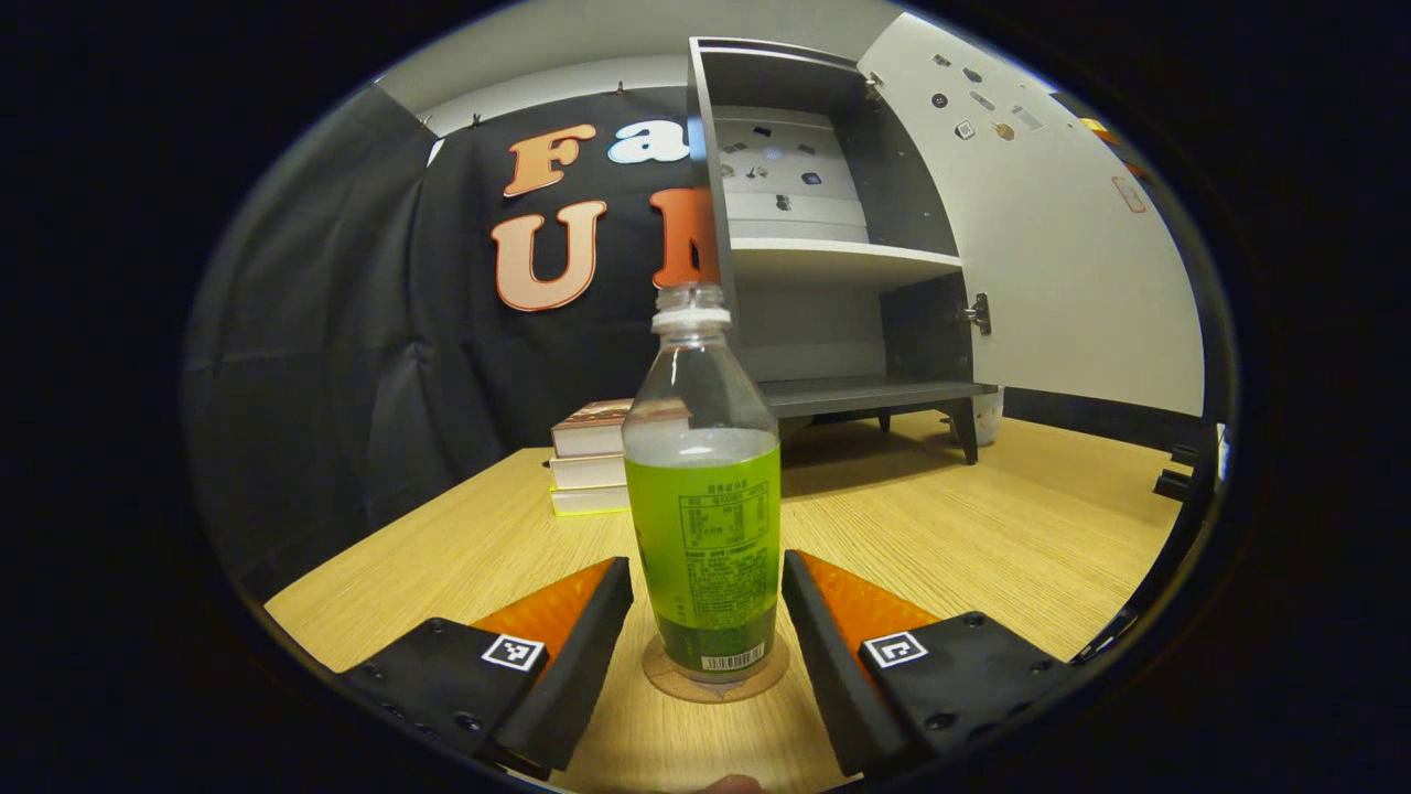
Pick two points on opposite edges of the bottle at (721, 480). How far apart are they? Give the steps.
True span ≈ 5.2 cm
Edges: (629, 490), (779, 475)
Span in pixels = √((779 − 629)² + (490 − 475)²) = 151 px
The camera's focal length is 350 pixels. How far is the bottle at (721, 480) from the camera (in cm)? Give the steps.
Distance = focal length × true span / span in pixels = 350 × 5.2 / 151 = 12.1 cm
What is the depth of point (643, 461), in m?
0.114
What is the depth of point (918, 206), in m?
0.418
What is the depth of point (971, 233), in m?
0.317
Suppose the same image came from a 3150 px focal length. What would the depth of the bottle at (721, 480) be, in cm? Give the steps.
Distance = focal length × true span / span in pixels = 3150 × 5.2 / 151 = 108.5 cm
